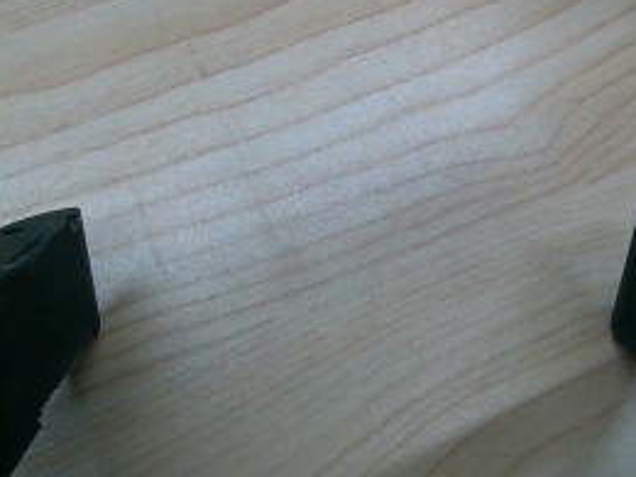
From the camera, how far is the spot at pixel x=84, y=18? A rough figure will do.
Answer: I'd estimate 12 centimeters.
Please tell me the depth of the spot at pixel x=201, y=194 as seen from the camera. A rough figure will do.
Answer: I'd say 11 centimeters.
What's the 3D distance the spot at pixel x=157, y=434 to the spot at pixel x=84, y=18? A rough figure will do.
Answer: Around 9 centimeters.
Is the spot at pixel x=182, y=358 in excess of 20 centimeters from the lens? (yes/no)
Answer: No.
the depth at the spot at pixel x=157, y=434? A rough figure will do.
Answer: The spot at pixel x=157, y=434 sits about 9 centimeters away.
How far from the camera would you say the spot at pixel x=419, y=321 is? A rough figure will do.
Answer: Roughly 10 centimeters.
